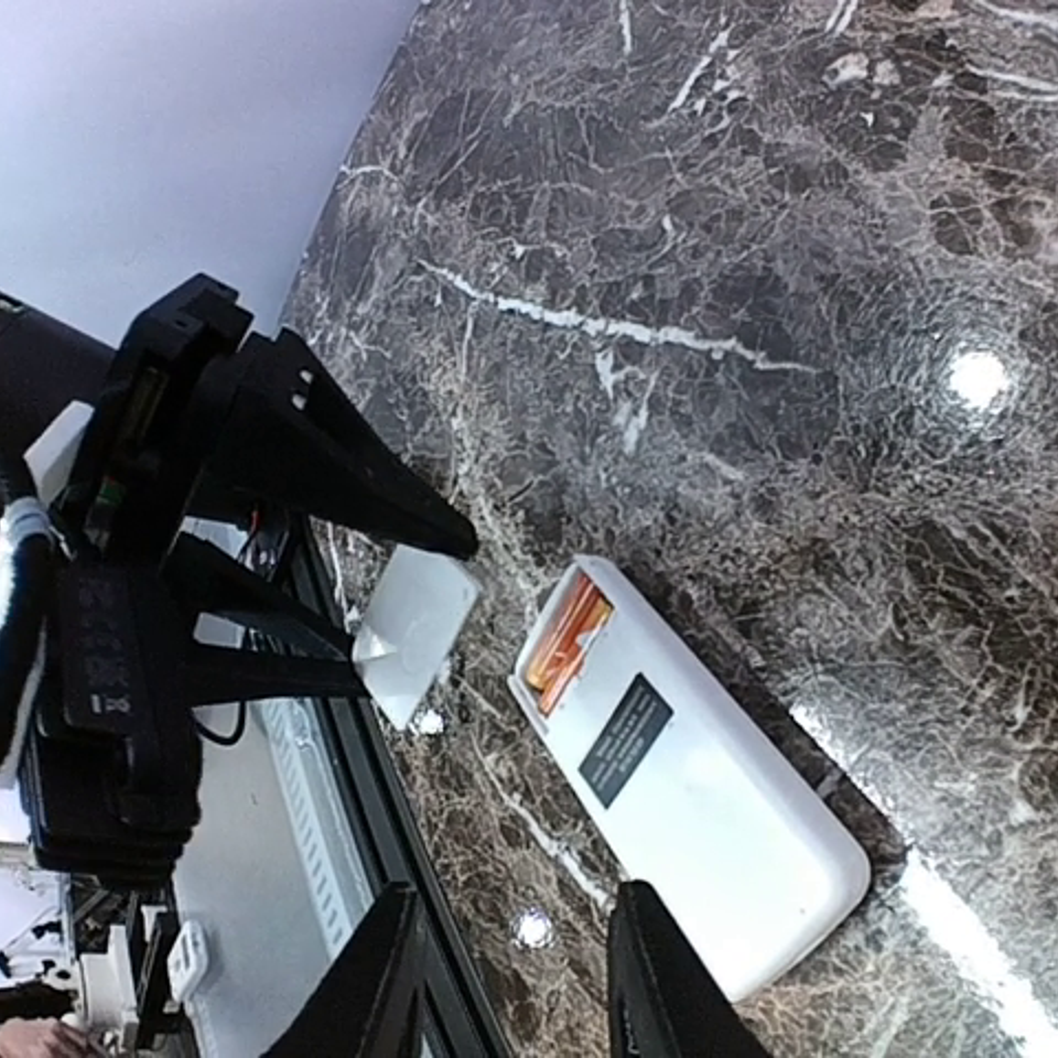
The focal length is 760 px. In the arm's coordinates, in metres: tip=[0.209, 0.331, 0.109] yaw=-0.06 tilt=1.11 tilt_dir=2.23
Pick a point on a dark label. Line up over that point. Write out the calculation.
Dark label: pixel (638, 721)
Going straight down, the gripper lands at: (846, 839)
Gap right in the picture ≈ -0.059 m
Gap up in the picture ≈ 0.031 m
Picture right, in the arm's axes = (cos(yaw), sin(yaw)) = (cos(-0.06), sin(-0.06)) = (0.998, -0.060)
Picture up, in the arm's axes = (-sin(yaw), cos(yaw)) = (0.060, 0.998)
Move = gap right · picture right + gap up · picture up = -0.059 · (0.998, -0.060) + 0.031 · (0.060, 0.998) = (-0.057, 0.034) m
Target = tip + move = (0.209, 0.331) + (-0.057, 0.034) = (0.152, 0.365) m
Distance to move = √((-0.057)² + 0.034²) = 0.066 m
Lined up already (within 0.02 m)? 0.066 ≥ 0.02, so no
